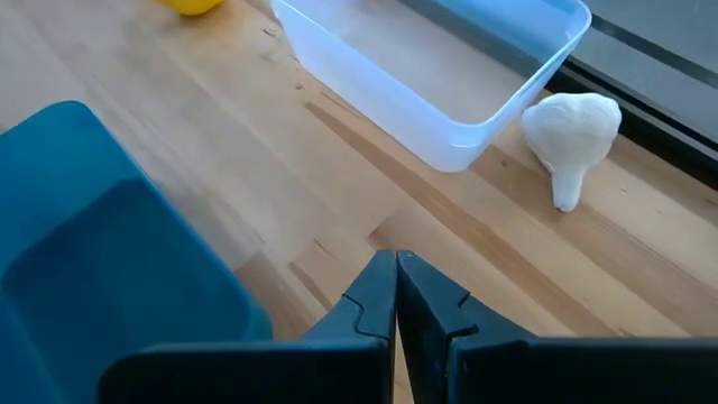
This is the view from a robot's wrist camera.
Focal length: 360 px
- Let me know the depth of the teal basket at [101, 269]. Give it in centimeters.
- 23.3 centimeters.
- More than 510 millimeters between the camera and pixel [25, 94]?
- No.
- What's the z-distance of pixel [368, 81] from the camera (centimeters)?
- 22.8 centimeters.
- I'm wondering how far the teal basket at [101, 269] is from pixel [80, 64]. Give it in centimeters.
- 19.9 centimeters.
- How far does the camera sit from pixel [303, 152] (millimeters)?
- 265 millimeters.
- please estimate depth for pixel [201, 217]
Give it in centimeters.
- 24.6 centimeters.
